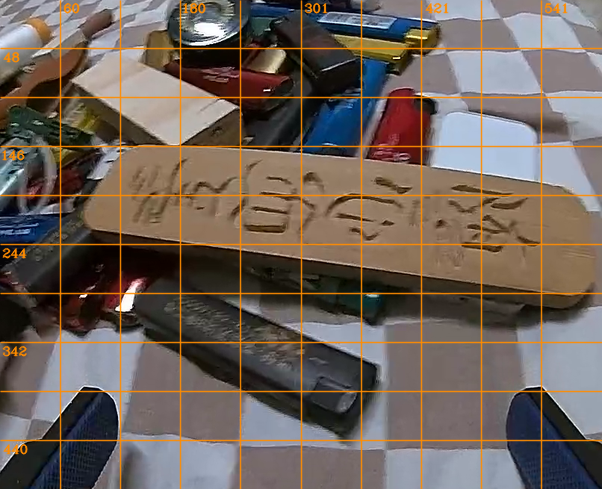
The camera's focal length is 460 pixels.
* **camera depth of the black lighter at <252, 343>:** 123 millimetres
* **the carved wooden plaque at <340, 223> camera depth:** 134 millimetres
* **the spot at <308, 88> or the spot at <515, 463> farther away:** The spot at <308, 88>
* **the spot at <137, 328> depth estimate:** 148 millimetres
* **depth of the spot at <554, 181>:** 147 millimetres
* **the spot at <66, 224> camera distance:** 161 millimetres
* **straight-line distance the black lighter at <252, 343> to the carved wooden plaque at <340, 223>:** 43 millimetres
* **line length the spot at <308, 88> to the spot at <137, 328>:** 129 millimetres
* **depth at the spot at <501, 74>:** 191 millimetres
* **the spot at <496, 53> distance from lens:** 202 millimetres
